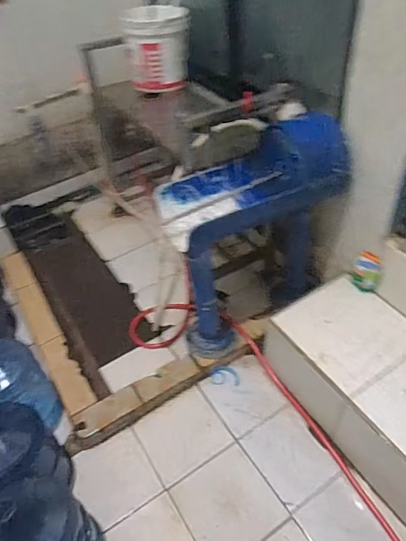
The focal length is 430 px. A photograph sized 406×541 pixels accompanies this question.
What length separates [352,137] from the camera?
1.418 metres

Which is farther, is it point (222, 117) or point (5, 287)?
point (5, 287)

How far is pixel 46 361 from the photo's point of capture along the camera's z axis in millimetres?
1743

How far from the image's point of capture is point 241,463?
149.2 centimetres

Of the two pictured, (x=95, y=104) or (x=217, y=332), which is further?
(x=95, y=104)

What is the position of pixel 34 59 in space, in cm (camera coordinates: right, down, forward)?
(-91.6, -115.0, 232.5)

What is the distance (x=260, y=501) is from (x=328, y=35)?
1.516 meters

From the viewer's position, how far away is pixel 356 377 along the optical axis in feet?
4.511

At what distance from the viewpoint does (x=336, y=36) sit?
1315 millimetres

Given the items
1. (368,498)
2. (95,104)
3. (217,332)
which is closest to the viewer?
(368,498)

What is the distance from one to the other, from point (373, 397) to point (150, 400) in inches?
30.18

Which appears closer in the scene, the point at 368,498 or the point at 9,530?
the point at 9,530

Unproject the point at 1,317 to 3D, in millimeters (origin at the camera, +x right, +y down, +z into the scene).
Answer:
(-800, 185, 1698)

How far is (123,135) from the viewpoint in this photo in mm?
2393

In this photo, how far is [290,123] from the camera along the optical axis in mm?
1450

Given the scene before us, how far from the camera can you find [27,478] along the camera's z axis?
1.165 metres

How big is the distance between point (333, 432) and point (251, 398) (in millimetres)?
312

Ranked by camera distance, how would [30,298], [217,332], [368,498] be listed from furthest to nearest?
[30,298]
[217,332]
[368,498]

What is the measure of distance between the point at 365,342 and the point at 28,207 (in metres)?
2.118

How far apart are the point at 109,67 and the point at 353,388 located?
1.775m

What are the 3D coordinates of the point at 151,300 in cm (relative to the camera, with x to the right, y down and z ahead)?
(-24.8, 14.6, 205.9)

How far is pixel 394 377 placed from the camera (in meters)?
1.364

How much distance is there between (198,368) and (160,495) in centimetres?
46.5
